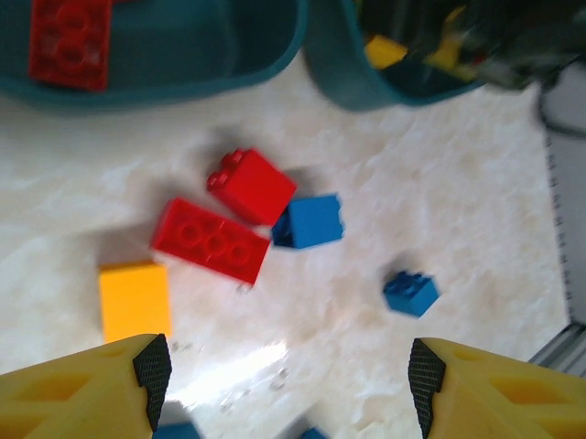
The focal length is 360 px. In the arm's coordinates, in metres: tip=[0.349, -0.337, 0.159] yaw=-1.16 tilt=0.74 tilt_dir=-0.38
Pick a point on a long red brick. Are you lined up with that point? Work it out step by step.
Long red brick: at (208, 240)
Where the gripper would land, going straight down: (173, 295)
Error right in the image ≈ 0.021 m
Error up in the image ≈ 0.029 m
Image right, in the arm's axes = (cos(yaw), sin(yaw)) = (cos(-1.16), sin(-1.16)) = (0.399, -0.917)
Image up, in the arm's axes = (-sin(yaw), cos(yaw)) = (0.917, 0.399)
Move = error right × image right + error up × image up = 0.021 × (0.399, -0.917) + 0.029 × (0.917, 0.399) = (0.035, -0.008) m
New position = tip + move = (0.349, -0.337) + (0.035, -0.008) = (0.384, -0.345) m
Length of the move = √(0.035² + (-0.008)²) = 0.036 m
Lined up (within 0.02 m)? 0.036 ≥ 0.02, so no
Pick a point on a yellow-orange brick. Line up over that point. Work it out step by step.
Yellow-orange brick: at (135, 300)
Where the gripper would land, going straight down: (173, 295)
Error right in the image ≈ -0.019 m
Error up in the image ≈ -0.001 m
Image right, in the arm's axes = (cos(yaw), sin(yaw)) = (cos(-1.16), sin(-1.16)) = (0.399, -0.917)
Image up, in the arm's axes = (-sin(yaw), cos(yaw)) = (0.917, 0.399)
Move = error right × image right + error up × image up = -0.019 × (0.399, -0.917) + (-0.001) × (0.917, 0.399) = (-0.008, 0.017) m
New position = tip + move = (0.349, -0.337) + (-0.008, 0.017) = (0.341, -0.320) m
Length of the move = √((-0.008)² + 0.017²) = 0.019 m
Lined up before moving (within 0.02 m)? 0.019 < 0.02, so yes
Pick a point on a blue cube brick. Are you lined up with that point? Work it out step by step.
Blue cube brick: at (308, 221)
Where the gripper would land, going straight down: (173, 295)
Error right in the image ≈ 0.083 m
Error up in the image ≈ 0.041 m
Image right, in the arm's axes = (cos(yaw), sin(yaw)) = (cos(-1.16), sin(-1.16)) = (0.399, -0.917)
Image up, in the arm's axes = (-sin(yaw), cos(yaw)) = (0.917, 0.399)
Move = error right × image right + error up × image up = 0.083 × (0.399, -0.917) + 0.041 × (0.917, 0.399) = (0.071, -0.060) m
New position = tip + move = (0.349, -0.337) + (0.071, -0.060) = (0.420, -0.397) m
Length of the move = √(0.071² + (-0.060)²) = 0.093 m
Lined up (within 0.02 m)? 0.093 ≥ 0.02, so no
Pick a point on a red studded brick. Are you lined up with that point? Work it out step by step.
Red studded brick: at (68, 40)
Where the gripper would land, going straight down: (173, 295)
Error right in the image ≈ -0.050 m
Error up in the image ≈ 0.125 m
Image right, in the arm's axes = (cos(yaw), sin(yaw)) = (cos(-1.16), sin(-1.16)) = (0.399, -0.917)
Image up, in the arm's axes = (-sin(yaw), cos(yaw)) = (0.917, 0.399)
Move = error right × image right + error up × image up = -0.050 × (0.399, -0.917) + 0.125 × (0.917, 0.399) = (0.095, 0.096) m
New position = tip + move = (0.349, -0.337) + (0.095, 0.096) = (0.444, -0.241) m
Length of the move = √(0.095² + 0.096²) = 0.135 m
Lined up (within 0.02 m)? 0.135 ≥ 0.02, so no
